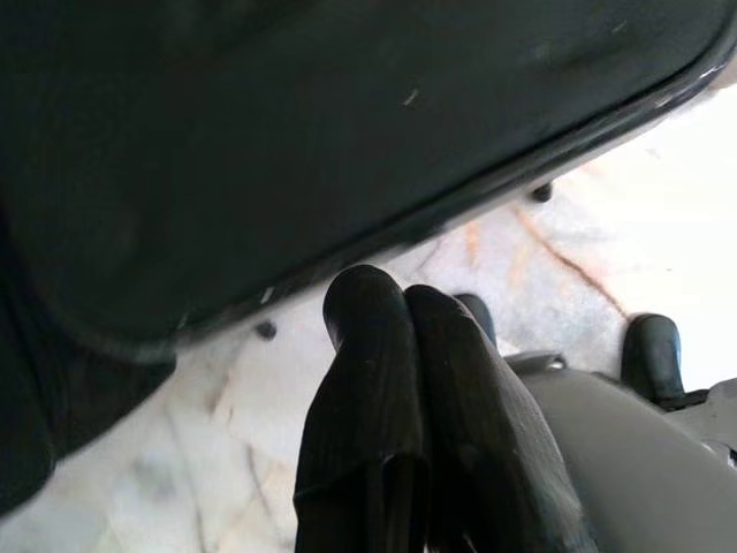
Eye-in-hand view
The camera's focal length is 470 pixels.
Q1. From the camera's point of view, how much farther is point column 371, row 255 than point column 545, row 439 in centimeters?
A1. around 14.7 cm

Q2. Estimate depth: point column 651, row 376. (Unit: centimeters)
A2. around 58.2 cm

Q3. From where the camera stands, is point column 629, row 334 or point column 466, row 325 closer?
A3. point column 466, row 325

Q4. Please report the distance between the lens and point column 260, row 408. (Unit: centimeters)
A4. around 64.1 cm

